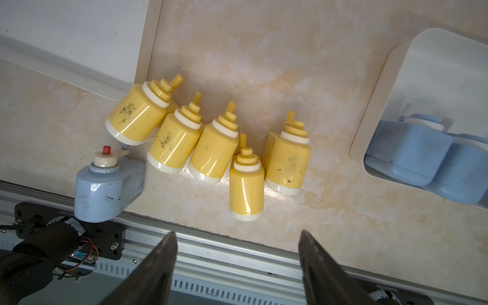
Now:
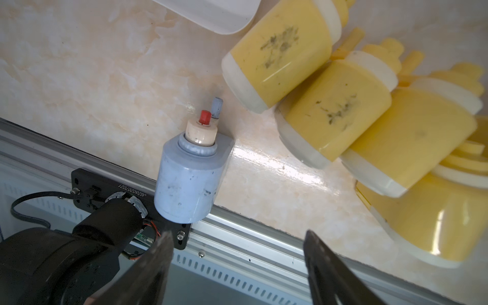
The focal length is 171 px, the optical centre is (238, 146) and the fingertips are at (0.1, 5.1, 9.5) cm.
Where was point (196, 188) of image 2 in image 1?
[99, 195]
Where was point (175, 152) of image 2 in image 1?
[85, 174]
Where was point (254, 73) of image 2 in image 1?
[117, 125]
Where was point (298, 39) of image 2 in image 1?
[135, 108]
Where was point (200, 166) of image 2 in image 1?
[100, 180]
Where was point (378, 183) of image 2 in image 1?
[203, 179]
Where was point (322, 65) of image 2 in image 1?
[163, 117]
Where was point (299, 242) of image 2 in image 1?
[207, 235]
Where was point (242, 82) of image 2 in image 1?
[113, 130]
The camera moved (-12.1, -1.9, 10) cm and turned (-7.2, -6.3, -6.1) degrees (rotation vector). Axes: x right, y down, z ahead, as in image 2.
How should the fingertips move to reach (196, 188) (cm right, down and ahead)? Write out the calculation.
Match in image 1: (99, 195)
Lens distortion: small
With the camera's turn undone = (99, 195) rotated by (7.2, 6.3, 6.1) degrees = (127, 157)
Parallax in x = 127 − 196 = -69 px
Pixels from centre = 127 − 238 = -111 px
Depth = (focal length × move right − pixels from centre × move ahead) / parallax = (171 × (-12.1) − (-111) × 10) / (-69) = (-2069.1 − (-1110)) / (-69) = -959.1 / (-69) = 13.9 cm
Right of the camera ≈ -3.4 cm
Down from the camera ≈ 3.2 cm
From the fingertips = (right, down, depth) − fingertips = (-3.4, 3.2, 13.9) − (0.1, 5.1, 9.5) = (-3.5, -1.9, 4.4) cm
Between the fingers? no
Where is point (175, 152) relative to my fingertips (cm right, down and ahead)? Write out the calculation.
Match in image 1: (85, 174)
Lens distortion: small
With the camera's turn undone = (85, 174) rotated by (7.2, 6.3, 6.1) degrees = (116, 137)
Parallax in x = 116 − 175 = -59 px
Pixels from centre = 116 − 238 = -122 px
Depth = (focal length × move right − pixels from centre × move ahead) / parallax = (171 × (-12.1) − (-122) × 10) / (-59) = (-2069.1 − (-1220)) / (-59) = -849.1 / (-59) = 14.4 cm
Right of the camera = (x − centre x) × depth / focal length = (175 − 238) × 14.4 / 171 = -5.3 cm
Down from the camera = (y − centre y) × depth / focal length = (152 − 146) × 14.4 / 171 = 0.5 cm
From the fingertips = (right, down, depth) − fingertips = (-5.3, 0.5, 14.4) − (0.1, 5.1, 9.5) = (-5.4, -4.6, 4.9) cm
Between the fingers? no
